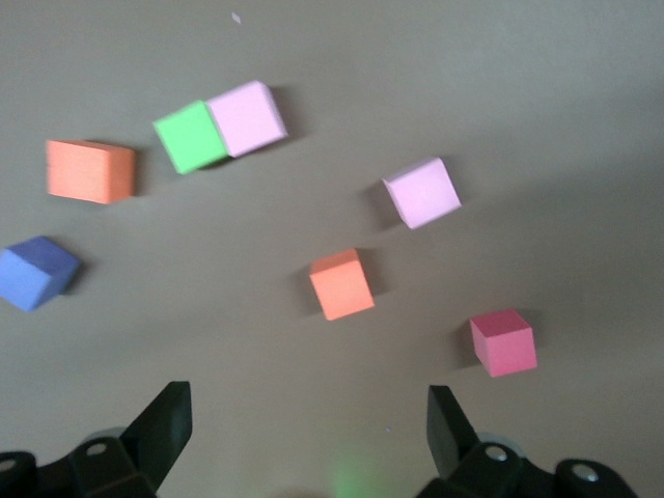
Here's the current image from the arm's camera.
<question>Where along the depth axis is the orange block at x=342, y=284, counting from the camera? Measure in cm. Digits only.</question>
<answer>48.3</answer>
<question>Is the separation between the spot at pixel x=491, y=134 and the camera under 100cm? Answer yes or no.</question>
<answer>Yes.</answer>
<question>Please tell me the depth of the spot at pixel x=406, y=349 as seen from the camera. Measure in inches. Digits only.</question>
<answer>22.5</answer>
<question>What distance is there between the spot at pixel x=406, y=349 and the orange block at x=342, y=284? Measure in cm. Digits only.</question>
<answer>16.2</answer>
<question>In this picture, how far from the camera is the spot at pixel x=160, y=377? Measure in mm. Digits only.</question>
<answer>575</answer>
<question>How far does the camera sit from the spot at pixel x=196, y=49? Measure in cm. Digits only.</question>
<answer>46.3</answer>
